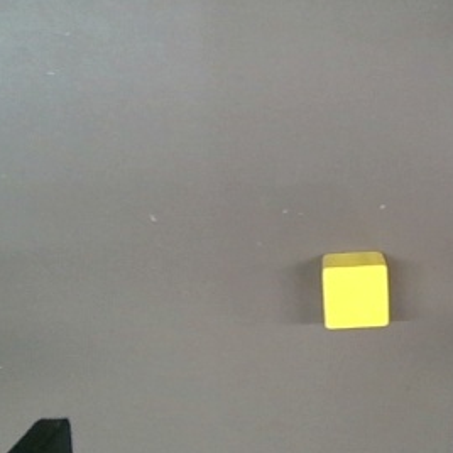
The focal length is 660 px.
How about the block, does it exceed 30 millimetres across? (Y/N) Y
